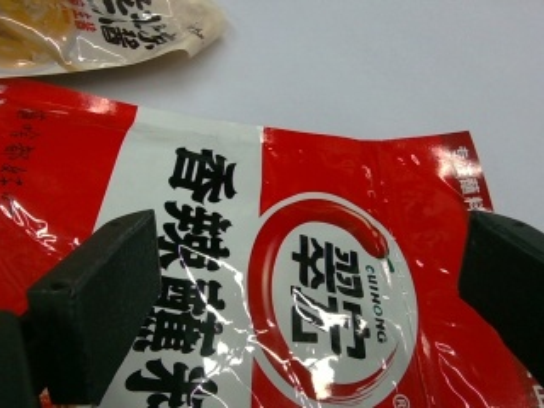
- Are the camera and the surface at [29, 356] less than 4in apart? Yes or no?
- yes
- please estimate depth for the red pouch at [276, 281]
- 5.3in
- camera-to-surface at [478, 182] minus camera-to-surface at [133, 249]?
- 3.3in
